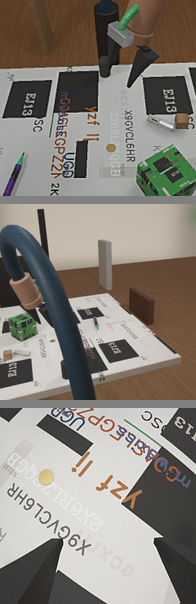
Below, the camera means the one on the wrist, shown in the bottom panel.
From the lens, the coin @ (46, 476) is about 10 inches away.
The depth of the point at (114, 450) is 10 inches.
Between the point at (92, 529) and the coin @ (46, 476), the distance is 4 inches.
From where the picture was taken, the point at (81, 473) is about 10 inches away.
The point at (92, 529) has a depth from the camera of 10 inches.
The depth at the point at (77, 483) is 10 inches.
From the look of it, the point at (61, 423) is 10 inches from the camera.
The Euclidean distance from the point at (81, 473) to the point at (61, 423) measures 4 inches.
